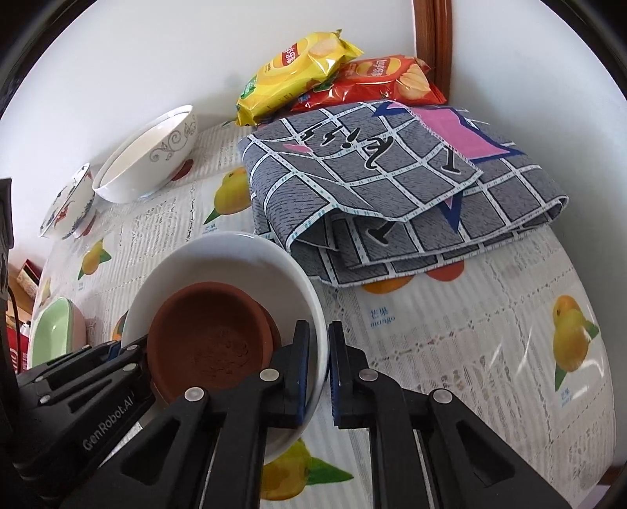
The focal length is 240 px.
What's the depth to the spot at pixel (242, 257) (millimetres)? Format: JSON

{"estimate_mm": 130}

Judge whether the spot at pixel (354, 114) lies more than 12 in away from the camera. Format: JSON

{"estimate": false}

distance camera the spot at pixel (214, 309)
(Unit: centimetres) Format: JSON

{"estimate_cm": 12.5}

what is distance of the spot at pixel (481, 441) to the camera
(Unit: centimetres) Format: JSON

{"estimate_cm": 4.3}

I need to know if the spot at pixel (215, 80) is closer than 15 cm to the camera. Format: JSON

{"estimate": false}

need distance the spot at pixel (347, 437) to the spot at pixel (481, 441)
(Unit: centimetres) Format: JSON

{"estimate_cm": 9.4}

